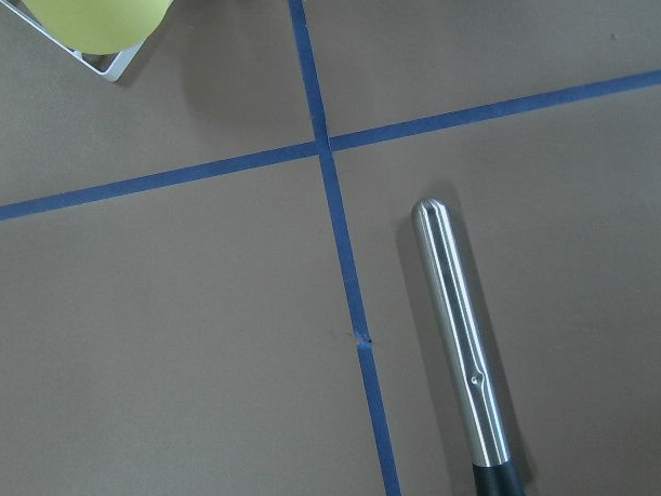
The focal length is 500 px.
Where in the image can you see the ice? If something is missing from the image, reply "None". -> None
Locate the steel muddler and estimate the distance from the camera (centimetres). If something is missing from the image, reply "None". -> (461, 336), 32.4 centimetres
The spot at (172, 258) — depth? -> Around 35.1 centimetres.
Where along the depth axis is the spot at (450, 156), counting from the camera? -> Around 34.3 centimetres.
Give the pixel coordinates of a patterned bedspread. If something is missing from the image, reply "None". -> None
